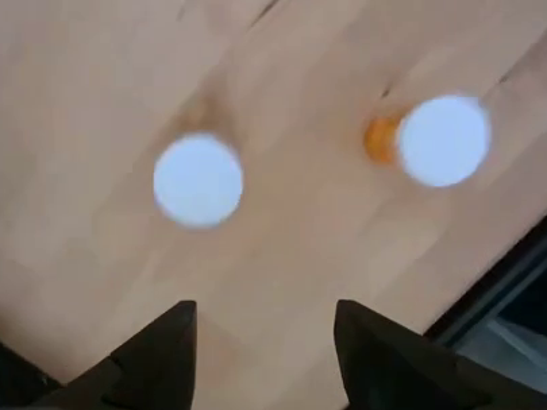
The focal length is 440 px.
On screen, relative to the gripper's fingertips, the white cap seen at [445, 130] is higher.
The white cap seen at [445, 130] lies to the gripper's right.
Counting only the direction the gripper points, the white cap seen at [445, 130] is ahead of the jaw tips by 5 inches.
